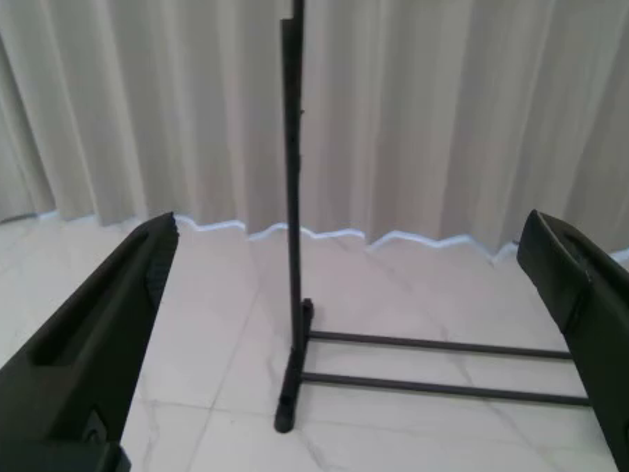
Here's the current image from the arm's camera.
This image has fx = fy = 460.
Depth estimate for point (x=17, y=333), please. Answer in m.

about 1.13 m

Please determine whether point (x=380, y=223) is closer to the camera than point (x=313, y=300). (yes/no)

no

Estimate the true distance between point (x=358, y=276) and point (x=17, y=333). Answer in m.

about 0.94 m

Tell me if point (x=326, y=13) is beyond 0.56 m from the camera. (yes/no)

yes

Pick the nearer of point (x=358, y=276) and point (x=142, y=467).

point (x=142, y=467)

